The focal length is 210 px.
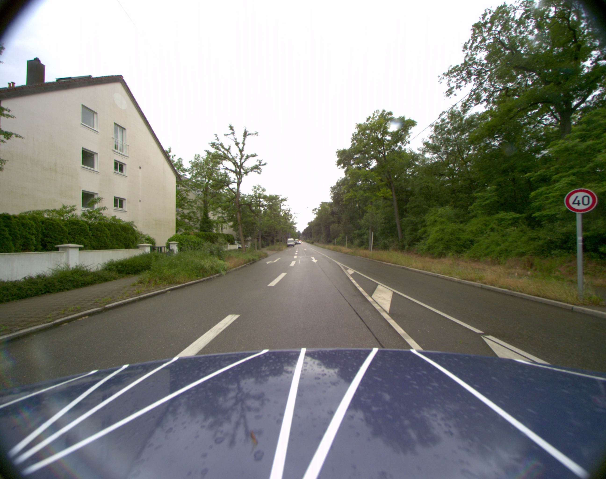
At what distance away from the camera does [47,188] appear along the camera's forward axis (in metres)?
11.5

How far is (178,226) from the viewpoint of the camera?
25891 mm

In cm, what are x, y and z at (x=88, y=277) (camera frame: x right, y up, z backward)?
(-784, -129, -772)

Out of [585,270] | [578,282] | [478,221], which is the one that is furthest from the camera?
[478,221]

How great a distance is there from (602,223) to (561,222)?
2.93 m

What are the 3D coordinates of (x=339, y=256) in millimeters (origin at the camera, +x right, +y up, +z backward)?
(3625, -1495, -21706)

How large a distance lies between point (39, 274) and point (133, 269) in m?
2.85

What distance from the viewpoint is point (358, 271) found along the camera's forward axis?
38.2ft

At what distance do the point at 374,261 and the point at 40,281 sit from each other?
17.1 meters

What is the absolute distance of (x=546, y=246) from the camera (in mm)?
11106

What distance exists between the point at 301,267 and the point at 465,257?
38.3 ft

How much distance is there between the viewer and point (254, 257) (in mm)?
17056

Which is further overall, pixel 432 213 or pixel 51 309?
pixel 432 213

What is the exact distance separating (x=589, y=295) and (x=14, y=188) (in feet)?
78.0

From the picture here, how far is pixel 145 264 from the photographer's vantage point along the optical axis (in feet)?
34.3

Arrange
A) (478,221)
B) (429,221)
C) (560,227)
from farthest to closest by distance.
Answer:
(429,221), (478,221), (560,227)

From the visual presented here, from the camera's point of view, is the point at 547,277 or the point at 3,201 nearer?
the point at 547,277

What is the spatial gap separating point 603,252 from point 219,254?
17348 millimetres

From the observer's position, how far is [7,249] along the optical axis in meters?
6.35

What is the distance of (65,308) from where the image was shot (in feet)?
17.4

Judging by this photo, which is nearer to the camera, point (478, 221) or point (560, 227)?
point (560, 227)

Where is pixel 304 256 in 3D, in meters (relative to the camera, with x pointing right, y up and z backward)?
(0.00, -1.50, -21.55)

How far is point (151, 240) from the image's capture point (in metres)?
16.0
